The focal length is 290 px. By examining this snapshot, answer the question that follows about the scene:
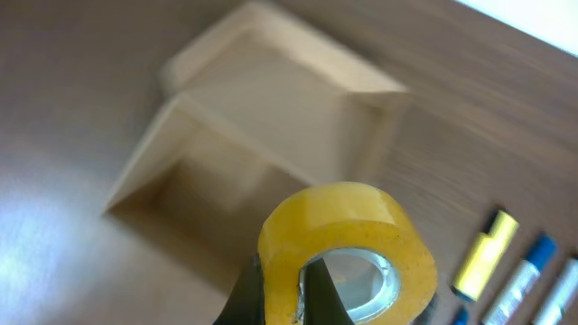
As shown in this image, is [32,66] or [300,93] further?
[32,66]

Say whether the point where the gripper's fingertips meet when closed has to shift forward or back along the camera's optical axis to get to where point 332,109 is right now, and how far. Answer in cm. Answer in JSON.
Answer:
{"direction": "forward", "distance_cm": 22.3}

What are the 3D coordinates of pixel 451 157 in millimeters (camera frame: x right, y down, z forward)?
(209, -5, 371)

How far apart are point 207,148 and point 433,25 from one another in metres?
0.336

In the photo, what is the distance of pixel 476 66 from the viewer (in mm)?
377

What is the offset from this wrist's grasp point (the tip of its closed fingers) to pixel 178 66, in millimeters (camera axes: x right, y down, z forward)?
(-102, -125, 181)

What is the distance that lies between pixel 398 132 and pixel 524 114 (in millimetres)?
163

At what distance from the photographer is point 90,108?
1.258 feet

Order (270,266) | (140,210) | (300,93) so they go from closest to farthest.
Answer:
(270,266) → (300,93) → (140,210)

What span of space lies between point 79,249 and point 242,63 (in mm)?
314

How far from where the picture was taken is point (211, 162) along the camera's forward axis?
0.377m

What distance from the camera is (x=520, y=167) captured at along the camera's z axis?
1.208 ft

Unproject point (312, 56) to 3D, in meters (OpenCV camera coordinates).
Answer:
(0.030, -0.118, 0.328)

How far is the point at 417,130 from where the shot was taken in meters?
0.374

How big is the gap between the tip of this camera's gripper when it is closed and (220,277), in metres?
0.305

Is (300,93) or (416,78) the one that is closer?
(300,93)

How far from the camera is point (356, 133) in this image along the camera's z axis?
31.1 centimetres

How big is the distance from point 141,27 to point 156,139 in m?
0.199

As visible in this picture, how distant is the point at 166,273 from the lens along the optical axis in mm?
369

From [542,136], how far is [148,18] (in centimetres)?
53.5

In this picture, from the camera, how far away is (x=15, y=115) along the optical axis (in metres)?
0.385

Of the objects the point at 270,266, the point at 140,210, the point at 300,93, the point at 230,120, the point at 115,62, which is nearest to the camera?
the point at 270,266

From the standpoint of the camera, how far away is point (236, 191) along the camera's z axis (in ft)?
1.227

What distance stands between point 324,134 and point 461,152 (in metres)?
0.198

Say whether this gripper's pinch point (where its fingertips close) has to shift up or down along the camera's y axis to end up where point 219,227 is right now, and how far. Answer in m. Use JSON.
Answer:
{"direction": "down", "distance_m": 0.048}

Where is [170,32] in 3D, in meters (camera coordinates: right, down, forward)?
(-0.155, -0.172, 0.387)

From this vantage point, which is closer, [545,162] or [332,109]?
[332,109]
